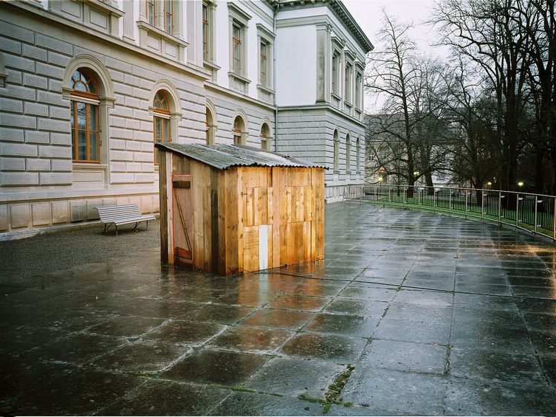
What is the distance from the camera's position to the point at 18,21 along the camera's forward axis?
1253 cm

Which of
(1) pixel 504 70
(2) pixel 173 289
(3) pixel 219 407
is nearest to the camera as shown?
(3) pixel 219 407

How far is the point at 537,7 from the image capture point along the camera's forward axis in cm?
2403

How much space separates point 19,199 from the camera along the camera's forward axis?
12.5 m

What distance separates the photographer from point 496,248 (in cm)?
1214

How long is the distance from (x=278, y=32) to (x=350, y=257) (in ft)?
82.3

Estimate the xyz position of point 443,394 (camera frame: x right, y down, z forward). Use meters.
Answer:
(1.26, 1.41, 3.80)

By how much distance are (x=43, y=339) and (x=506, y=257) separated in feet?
29.9

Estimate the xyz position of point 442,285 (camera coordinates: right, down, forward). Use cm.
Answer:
(253, 119, 768)

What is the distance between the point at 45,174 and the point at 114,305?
8323mm

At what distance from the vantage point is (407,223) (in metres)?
18.9

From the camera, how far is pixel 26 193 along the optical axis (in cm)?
1274

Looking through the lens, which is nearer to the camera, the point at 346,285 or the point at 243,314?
the point at 243,314

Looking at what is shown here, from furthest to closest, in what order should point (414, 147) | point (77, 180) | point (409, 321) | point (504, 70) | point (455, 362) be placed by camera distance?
point (414, 147), point (504, 70), point (77, 180), point (409, 321), point (455, 362)

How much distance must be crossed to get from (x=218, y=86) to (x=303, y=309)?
20208 millimetres

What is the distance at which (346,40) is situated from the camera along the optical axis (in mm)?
37583

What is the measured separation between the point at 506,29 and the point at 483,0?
2274mm

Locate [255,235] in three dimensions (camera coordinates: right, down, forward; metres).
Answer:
(-0.38, 0.47, 8.68)

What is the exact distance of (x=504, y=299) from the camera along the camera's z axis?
6821 millimetres

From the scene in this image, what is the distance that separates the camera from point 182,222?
29.9 ft

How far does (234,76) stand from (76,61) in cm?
1284

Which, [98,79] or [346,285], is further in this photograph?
[98,79]
